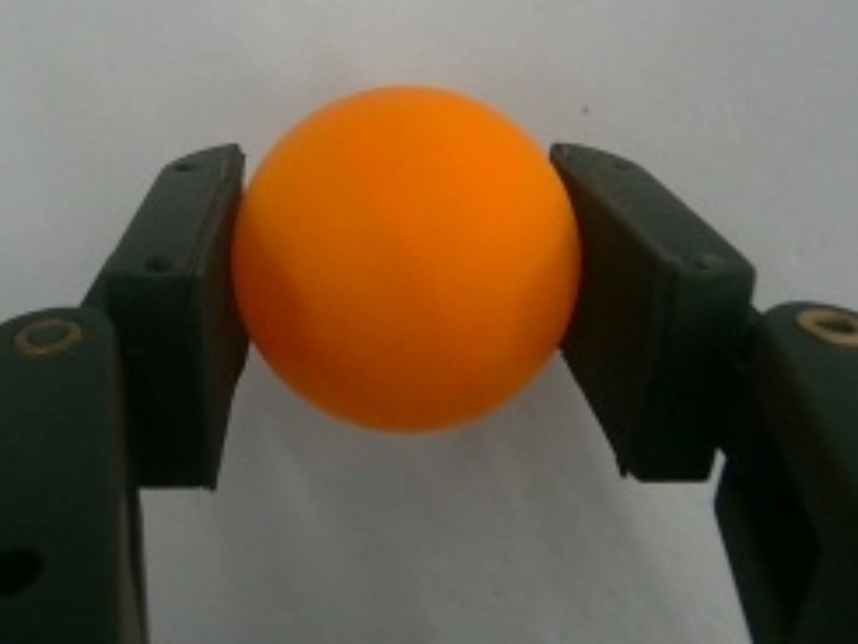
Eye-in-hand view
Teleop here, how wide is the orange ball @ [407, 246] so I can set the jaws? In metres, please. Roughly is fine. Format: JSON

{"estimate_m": 0.04}

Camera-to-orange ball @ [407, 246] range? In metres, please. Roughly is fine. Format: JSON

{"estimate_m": 0.09}

